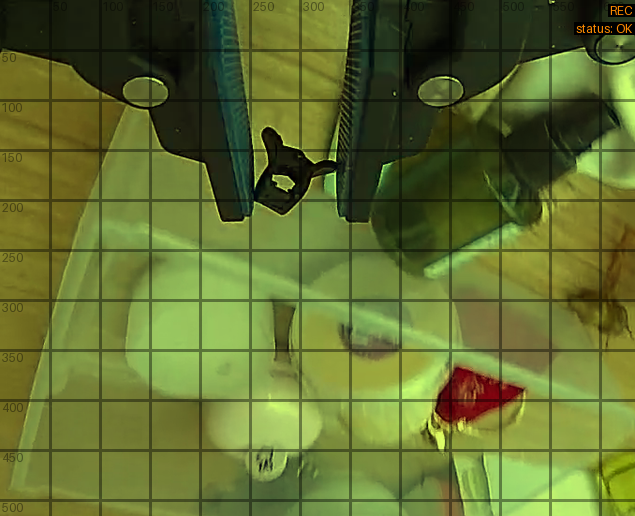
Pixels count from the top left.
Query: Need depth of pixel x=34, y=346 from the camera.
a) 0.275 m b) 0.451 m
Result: a
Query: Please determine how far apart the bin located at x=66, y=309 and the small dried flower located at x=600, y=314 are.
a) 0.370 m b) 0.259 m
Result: b
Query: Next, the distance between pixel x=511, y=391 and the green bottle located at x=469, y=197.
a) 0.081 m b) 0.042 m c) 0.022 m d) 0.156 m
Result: d
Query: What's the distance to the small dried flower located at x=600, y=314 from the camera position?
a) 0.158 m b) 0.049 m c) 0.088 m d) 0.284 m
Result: d
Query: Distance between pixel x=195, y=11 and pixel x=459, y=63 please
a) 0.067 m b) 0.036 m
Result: b
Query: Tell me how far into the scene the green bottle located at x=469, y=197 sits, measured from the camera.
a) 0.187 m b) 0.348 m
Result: a
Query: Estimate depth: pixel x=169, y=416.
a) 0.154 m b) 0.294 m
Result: b
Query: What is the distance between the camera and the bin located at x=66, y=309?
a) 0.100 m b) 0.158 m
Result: b
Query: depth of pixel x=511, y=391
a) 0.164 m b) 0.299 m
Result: b
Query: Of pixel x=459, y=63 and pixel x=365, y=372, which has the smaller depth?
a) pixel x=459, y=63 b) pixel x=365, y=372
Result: a
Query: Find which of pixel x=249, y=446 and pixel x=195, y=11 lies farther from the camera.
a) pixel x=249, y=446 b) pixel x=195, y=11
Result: a
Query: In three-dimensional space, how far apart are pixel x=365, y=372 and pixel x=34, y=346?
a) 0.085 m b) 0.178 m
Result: b
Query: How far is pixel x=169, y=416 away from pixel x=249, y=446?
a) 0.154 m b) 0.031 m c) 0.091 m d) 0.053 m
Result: d
